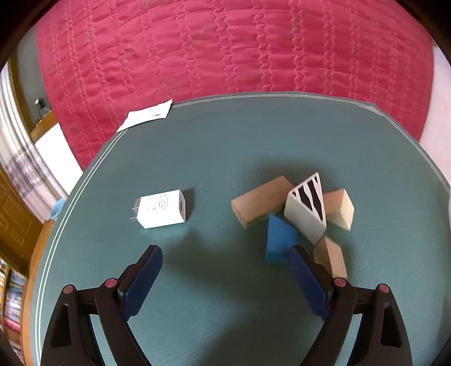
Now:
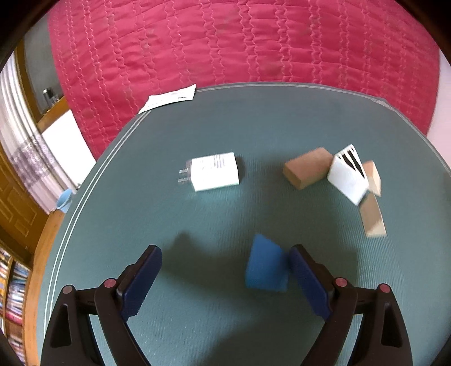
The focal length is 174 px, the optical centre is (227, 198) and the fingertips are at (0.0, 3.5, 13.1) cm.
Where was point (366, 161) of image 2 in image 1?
[334, 190]
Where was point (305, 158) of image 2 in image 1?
[258, 191]
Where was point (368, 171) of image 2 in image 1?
[335, 202]
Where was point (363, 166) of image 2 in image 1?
[324, 201]
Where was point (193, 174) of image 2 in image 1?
[139, 214]
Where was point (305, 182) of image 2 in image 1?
[253, 221]
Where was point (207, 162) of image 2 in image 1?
[153, 202]
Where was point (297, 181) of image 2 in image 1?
[244, 221]
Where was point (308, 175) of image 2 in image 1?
[258, 214]
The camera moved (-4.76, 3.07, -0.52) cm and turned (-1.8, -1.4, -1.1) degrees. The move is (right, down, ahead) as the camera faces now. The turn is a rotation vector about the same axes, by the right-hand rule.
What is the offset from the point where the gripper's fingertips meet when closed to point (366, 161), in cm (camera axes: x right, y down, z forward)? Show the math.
Same point in image 1: (334, 190)
Lens distortion: too large to triangulate
Depth by eye ≈ 16.9 cm
Right of the camera ≈ 18.0 cm
Down from the camera ≈ -4.8 cm
From the fingertips = (right, down, depth) − fingertips = (18.0, -4.8, 16.9) − (0.0, 3.5, 13.1) = (18.0, -8.3, 3.8) cm
Would closing now pinch that exact spot? no
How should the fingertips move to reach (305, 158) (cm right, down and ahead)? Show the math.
Same point in image 1: (258, 191)
Lens distortion: too large to triangulate
Depth by eye ≈ 16.0 cm
Right of the camera ≈ 7.9 cm
Down from the camera ≈ -4.0 cm
From the fingertips = (right, down, depth) − fingertips = (7.9, -4.0, 16.0) − (0.0, 3.5, 13.1) = (7.9, -7.5, 2.9) cm
Would closing now pinch that exact spot? no
